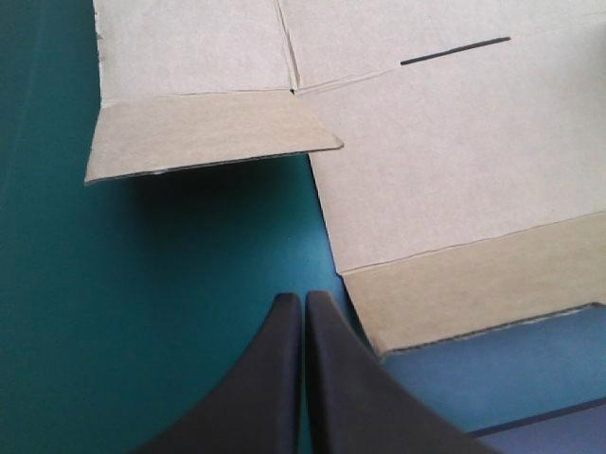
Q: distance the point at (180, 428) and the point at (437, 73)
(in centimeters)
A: They're about 21.9 centimeters apart.
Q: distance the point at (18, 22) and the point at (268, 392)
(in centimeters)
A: They're about 28.9 centimeters apart.
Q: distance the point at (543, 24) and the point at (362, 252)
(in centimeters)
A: They're about 15.2 centimeters apart.
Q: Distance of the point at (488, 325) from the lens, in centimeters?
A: 20.3 centimeters.
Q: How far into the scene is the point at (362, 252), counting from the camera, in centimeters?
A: Depth: 21.8 centimeters.
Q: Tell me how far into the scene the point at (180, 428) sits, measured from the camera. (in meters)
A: Maybe 0.064 meters.
